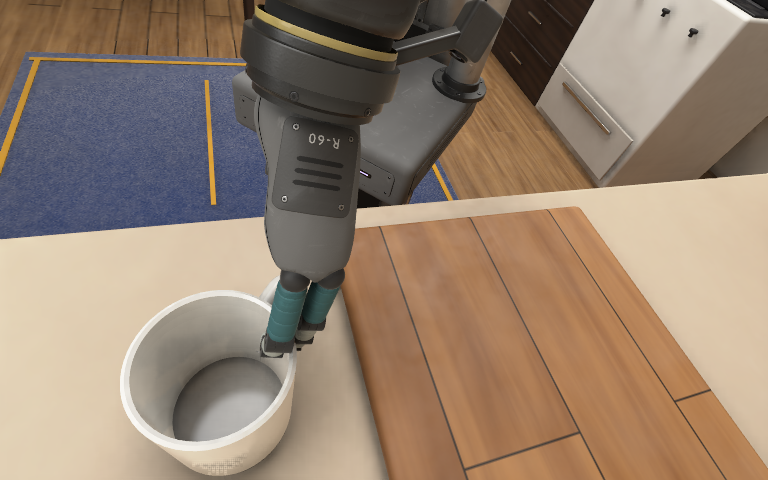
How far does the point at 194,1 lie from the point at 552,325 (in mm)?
2844

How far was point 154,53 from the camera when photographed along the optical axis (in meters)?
2.029

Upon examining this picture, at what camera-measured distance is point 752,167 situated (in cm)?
217.3

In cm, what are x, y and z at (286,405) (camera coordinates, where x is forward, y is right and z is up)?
(22.8, -5.5, -9.3)

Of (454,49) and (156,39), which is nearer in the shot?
(454,49)

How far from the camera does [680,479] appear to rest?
30.1 centimetres

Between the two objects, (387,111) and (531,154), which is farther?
(531,154)

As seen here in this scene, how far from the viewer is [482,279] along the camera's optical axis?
1.243 feet

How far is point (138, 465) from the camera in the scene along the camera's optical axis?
0.846 ft

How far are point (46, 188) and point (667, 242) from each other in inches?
70.09

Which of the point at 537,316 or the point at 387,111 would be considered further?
the point at 387,111

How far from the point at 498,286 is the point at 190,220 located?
1.332 m

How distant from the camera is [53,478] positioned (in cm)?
24.6

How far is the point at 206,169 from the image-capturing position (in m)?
1.600

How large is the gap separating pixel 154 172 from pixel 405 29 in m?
1.656

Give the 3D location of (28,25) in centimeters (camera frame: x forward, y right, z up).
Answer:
(197.2, -173.1, 104.5)

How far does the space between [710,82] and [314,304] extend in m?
2.022

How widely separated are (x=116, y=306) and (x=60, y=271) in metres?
0.058

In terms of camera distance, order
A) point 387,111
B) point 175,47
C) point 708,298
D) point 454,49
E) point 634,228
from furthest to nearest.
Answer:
point 175,47, point 387,111, point 634,228, point 708,298, point 454,49

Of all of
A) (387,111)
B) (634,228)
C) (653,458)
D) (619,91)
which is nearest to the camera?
(653,458)

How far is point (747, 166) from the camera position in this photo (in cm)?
219.4

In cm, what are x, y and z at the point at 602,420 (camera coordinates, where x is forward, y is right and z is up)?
(31.7, 17.1, -14.1)

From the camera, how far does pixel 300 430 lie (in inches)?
11.34
